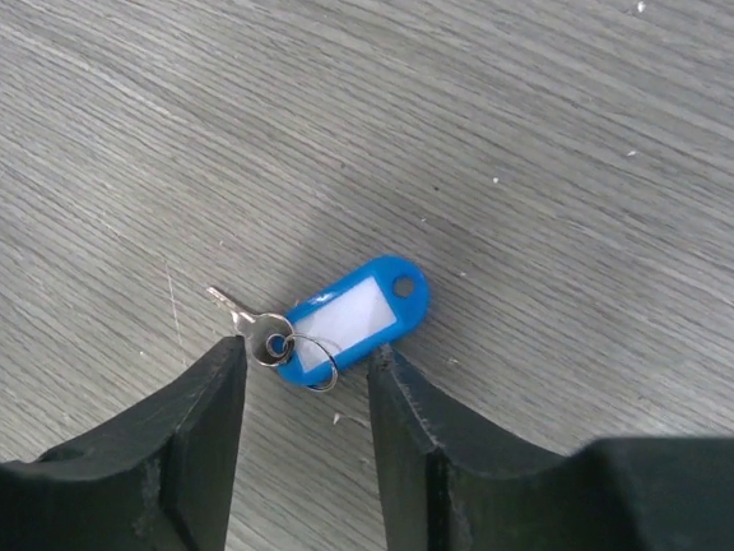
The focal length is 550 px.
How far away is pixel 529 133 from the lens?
5.82 inches

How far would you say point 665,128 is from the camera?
0.469 ft

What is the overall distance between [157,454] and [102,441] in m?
0.012

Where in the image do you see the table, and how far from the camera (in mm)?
[612,130], 145 mm

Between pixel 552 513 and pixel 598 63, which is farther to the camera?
pixel 598 63

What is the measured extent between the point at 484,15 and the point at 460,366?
9.3cm

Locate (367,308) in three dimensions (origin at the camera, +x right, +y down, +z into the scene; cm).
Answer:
(0.0, 0.9, 14.5)

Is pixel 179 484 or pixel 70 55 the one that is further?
pixel 70 55

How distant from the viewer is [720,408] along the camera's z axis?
0.142 metres

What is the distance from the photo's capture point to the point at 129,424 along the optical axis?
0.283 feet

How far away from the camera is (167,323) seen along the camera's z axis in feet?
0.539

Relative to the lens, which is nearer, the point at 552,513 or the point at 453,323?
the point at 552,513

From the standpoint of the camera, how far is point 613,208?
0.145 m

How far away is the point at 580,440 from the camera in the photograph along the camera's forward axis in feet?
0.481

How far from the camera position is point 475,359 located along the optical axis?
0.151 metres

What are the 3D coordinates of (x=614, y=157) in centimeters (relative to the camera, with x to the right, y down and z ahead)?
(6.2, -3.0, 14.5)

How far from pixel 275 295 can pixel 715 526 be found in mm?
134

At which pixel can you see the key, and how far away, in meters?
(354, 314), 0.146 meters

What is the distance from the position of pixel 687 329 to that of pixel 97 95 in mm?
180
